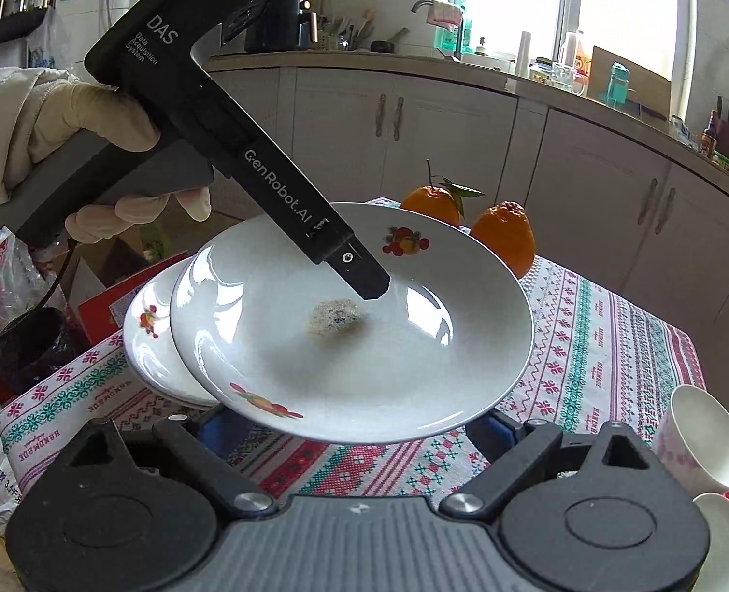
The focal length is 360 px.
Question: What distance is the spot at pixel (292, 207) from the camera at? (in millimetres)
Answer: ~130 millimetres

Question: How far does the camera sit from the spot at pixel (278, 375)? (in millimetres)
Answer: ~145 millimetres

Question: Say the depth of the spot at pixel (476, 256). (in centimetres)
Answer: ~19.6 centimetres

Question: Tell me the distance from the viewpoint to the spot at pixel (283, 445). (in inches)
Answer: ~8.1 inches

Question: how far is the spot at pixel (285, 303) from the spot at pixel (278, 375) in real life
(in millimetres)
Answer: ~46 millimetres

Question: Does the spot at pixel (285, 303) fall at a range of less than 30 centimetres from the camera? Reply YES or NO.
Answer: YES

